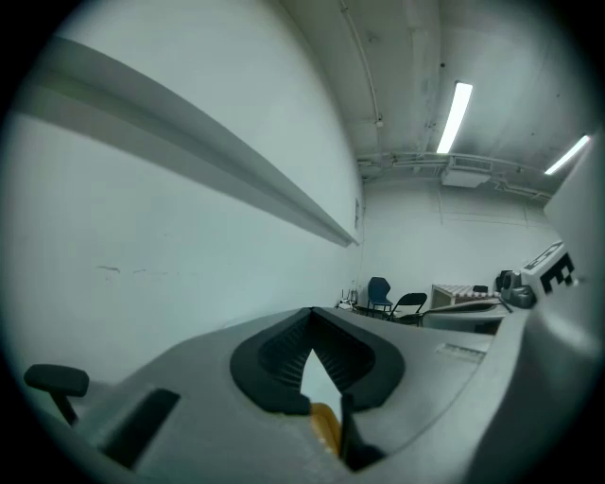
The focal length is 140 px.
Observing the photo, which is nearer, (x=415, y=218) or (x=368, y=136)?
(x=368, y=136)

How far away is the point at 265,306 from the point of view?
0.799 meters

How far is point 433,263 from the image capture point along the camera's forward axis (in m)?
2.322

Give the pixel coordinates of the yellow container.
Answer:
(324, 426)

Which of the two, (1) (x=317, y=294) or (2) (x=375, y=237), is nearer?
(1) (x=317, y=294)

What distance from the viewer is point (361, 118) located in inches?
62.33

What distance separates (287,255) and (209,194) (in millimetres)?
636

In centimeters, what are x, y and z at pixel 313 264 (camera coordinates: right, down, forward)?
(8.5, 22.8, 135.8)

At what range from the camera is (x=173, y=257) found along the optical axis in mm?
396

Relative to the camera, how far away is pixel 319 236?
1.477 m

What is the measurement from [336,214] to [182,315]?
1376 millimetres

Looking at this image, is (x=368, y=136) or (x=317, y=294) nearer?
(x=317, y=294)

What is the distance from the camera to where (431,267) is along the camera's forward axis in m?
2.333

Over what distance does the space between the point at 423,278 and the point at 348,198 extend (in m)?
2.320

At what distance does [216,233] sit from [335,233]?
1586 millimetres

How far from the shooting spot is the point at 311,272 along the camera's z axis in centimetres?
132.7

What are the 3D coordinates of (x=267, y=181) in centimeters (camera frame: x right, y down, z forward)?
(-21.1, -33.1, 75.6)

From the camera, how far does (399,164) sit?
2.322 m
